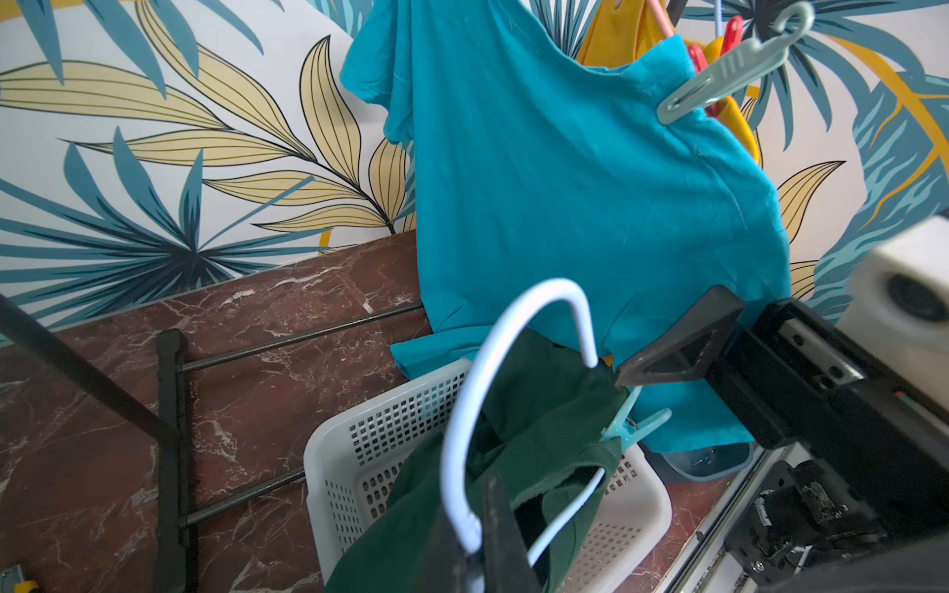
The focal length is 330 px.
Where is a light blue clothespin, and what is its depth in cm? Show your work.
Position in the image: (753, 58)
Edges: (727, 52), (750, 83)
Span in the image = √((750 − 727)² + (83 − 52)²) = 39 px
True span ≈ 1.8 cm
Depth = focal length × true span ÷ span in the image = 330 × 1.8 ÷ 39 = 15.2 cm
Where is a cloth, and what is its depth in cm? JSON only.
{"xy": [555, 176], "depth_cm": 29.6}
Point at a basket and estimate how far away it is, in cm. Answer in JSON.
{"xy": [361, 445], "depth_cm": 40.4}
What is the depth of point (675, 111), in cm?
19.7
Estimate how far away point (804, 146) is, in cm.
56.3
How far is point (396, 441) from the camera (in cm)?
43.8
